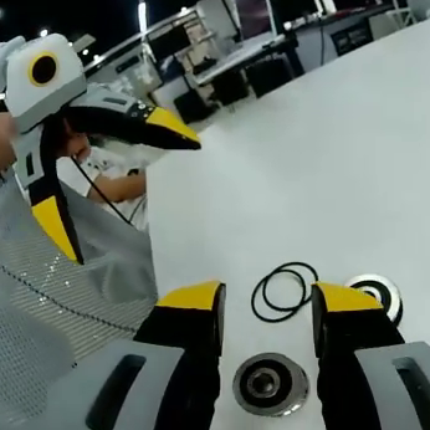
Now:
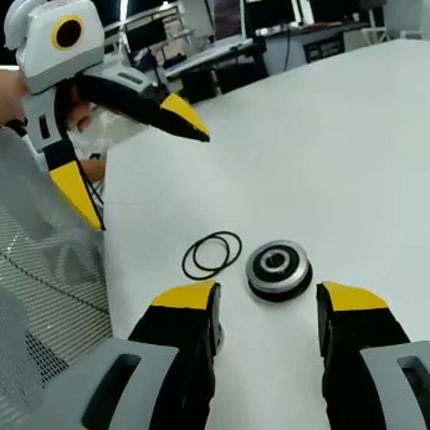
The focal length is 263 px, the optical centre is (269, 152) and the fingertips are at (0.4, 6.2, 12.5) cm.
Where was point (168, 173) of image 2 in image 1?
[207, 186]
